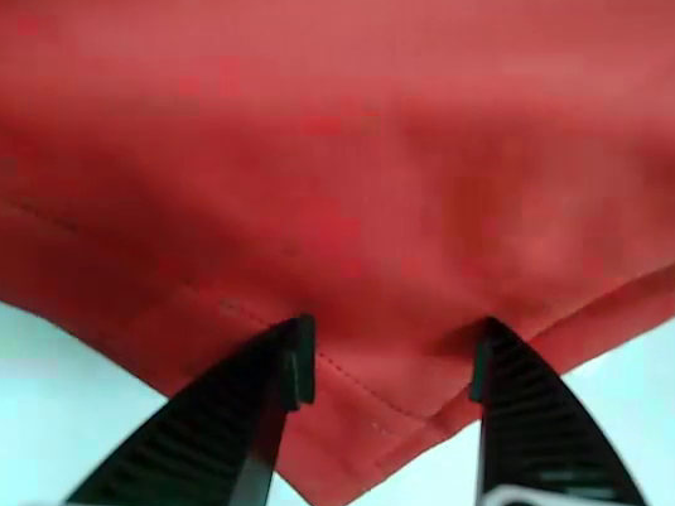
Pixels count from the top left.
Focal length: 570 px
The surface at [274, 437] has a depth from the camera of 11 cm.
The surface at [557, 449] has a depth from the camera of 9 cm.
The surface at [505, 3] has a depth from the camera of 9 cm.
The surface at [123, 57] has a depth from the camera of 9 cm.
